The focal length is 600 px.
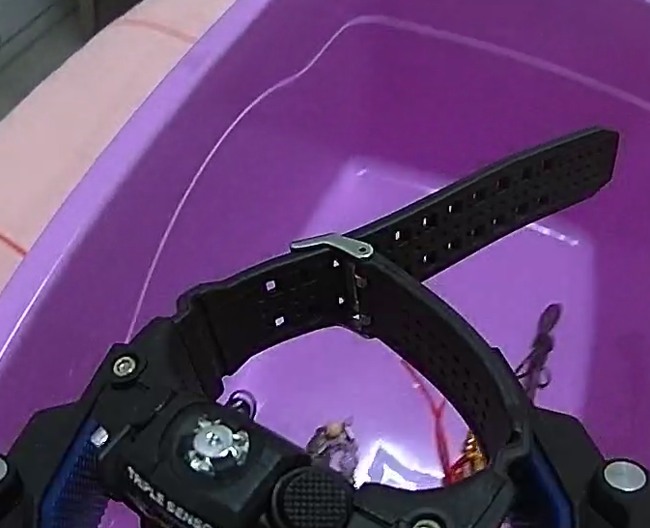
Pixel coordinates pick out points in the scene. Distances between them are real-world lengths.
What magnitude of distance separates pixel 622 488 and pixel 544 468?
13 millimetres

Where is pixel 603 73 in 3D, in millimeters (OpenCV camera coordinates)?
(166, -109, 310)

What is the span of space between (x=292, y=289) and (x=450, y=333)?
3.3cm

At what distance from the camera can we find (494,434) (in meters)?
0.089

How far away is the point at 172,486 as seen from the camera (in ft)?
0.248

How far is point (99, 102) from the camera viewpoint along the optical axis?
463 mm

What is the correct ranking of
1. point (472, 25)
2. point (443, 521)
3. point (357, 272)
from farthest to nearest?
point (472, 25), point (357, 272), point (443, 521)

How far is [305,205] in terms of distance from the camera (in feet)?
1.250

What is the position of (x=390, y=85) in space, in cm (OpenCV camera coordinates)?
(4.3, -11.6, 37.3)

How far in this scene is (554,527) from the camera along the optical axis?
0.243 feet

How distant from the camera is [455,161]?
1.313ft

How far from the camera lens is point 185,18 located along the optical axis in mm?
526

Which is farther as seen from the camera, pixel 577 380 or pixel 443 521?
pixel 577 380

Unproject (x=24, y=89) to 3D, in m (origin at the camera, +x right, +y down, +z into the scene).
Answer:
(-0.687, -0.385, 1.185)

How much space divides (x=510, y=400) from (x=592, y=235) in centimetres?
34.7

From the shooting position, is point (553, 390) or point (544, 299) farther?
point (544, 299)

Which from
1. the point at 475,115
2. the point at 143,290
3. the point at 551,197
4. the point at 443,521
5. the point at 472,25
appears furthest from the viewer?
the point at 475,115

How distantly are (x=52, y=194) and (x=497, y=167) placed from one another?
1.227ft

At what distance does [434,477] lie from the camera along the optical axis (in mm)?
314

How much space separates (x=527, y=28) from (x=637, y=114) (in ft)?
0.284

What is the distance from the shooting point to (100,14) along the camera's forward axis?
4.138 ft

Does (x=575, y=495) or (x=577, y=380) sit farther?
(x=577, y=380)

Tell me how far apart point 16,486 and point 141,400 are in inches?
0.97
